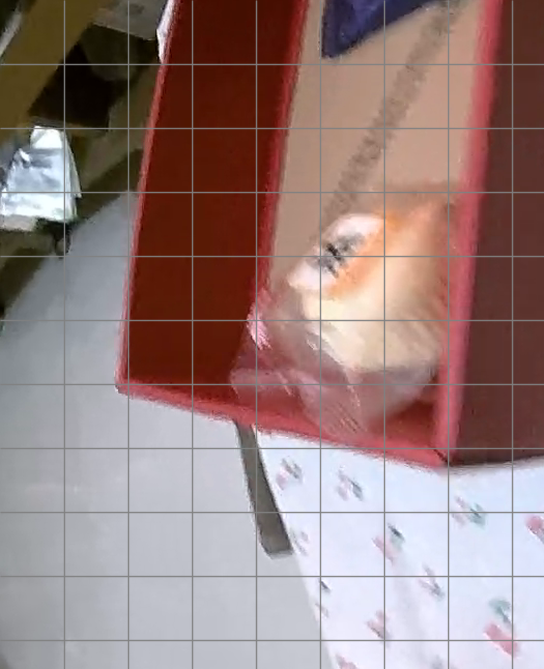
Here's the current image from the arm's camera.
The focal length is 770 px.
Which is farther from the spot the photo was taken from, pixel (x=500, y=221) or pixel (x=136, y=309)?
pixel (x=136, y=309)

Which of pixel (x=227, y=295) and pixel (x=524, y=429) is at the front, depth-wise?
pixel (x=524, y=429)

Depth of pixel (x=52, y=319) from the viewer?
about 133.1 centimeters

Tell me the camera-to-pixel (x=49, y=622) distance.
about 130.3 centimeters

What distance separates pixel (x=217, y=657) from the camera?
about 86.8 centimeters

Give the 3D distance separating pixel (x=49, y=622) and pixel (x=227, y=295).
about 115.1 centimeters

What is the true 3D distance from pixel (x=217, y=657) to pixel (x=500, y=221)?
about 80.0 centimeters

